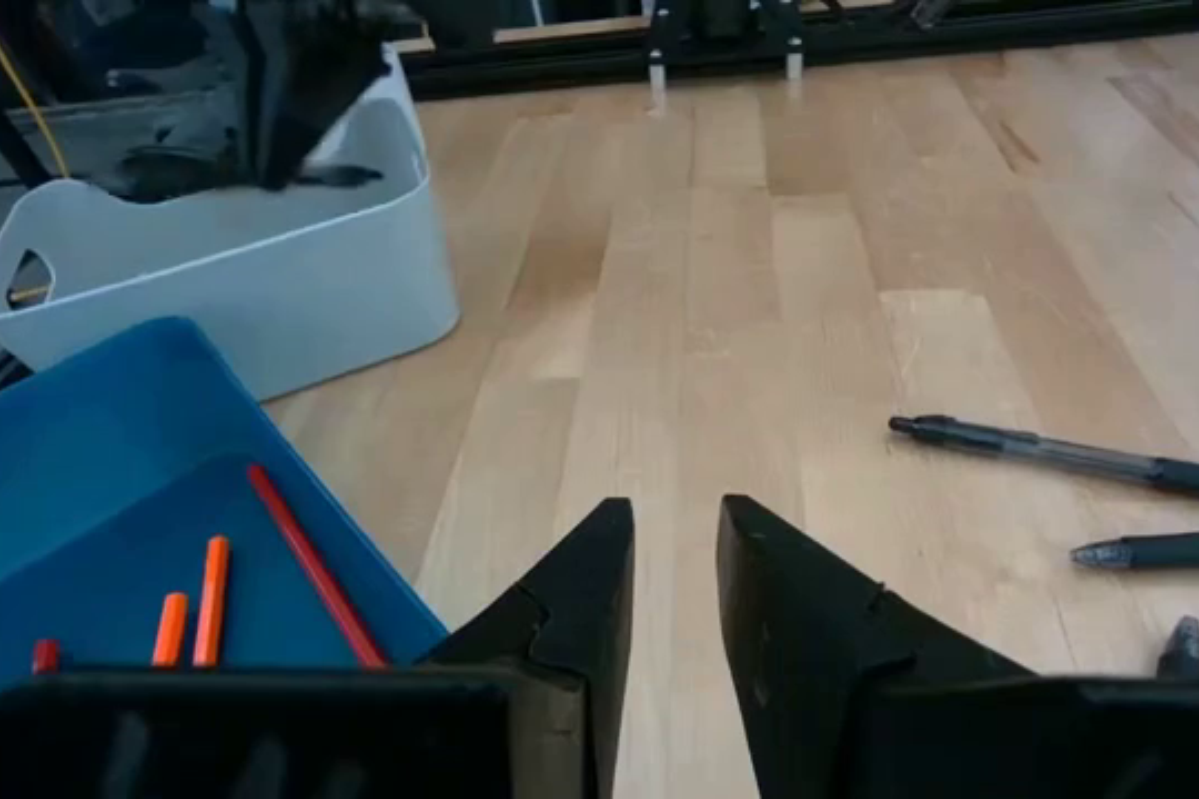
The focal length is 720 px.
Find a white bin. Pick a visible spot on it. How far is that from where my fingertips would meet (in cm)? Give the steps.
Where the fingertips would meet: pixel (679, 532), depth ≈ 11.0 cm
White bin: pixel (303, 269), depth ≈ 30.5 cm
Forward = object depth − fingertip depth = 30.5 − 11.0 = 19.5 cm
Right of the fingertips ≈ -14.2 cm
Down from the fingertips ≈ -7.8 cm
Straight-line distance = √(forward² + right² + down²) = √(19.5² + (-14.2)² + (-7.8)²) = 25.4 cm
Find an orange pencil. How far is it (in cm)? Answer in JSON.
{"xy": [218, 547], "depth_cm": 27.2}
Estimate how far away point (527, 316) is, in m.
0.37
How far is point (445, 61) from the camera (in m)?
0.63
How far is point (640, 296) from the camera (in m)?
0.37
